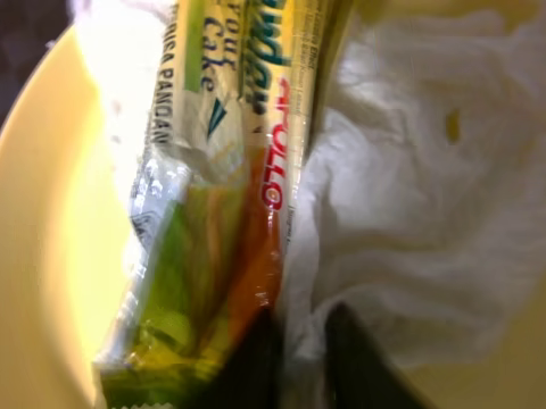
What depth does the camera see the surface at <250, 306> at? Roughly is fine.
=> about 9 centimeters
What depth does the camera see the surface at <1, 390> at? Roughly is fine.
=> about 10 centimeters
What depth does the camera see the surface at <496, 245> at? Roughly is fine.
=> about 10 centimeters
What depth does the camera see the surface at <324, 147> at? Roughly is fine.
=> about 11 centimeters
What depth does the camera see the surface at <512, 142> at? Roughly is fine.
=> about 11 centimeters
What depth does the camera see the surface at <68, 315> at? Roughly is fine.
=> about 11 centimeters
